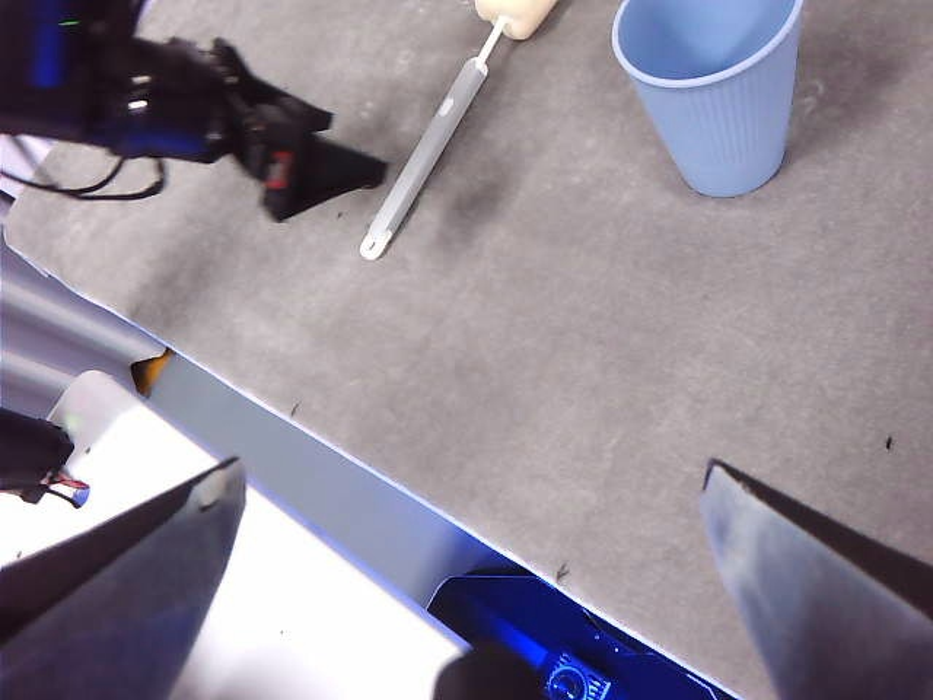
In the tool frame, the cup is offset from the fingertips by 101 mm to the right, 74 mm up and 190 mm forward.
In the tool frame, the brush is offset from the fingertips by 33 mm to the left, 37 mm up and 384 mm forward.
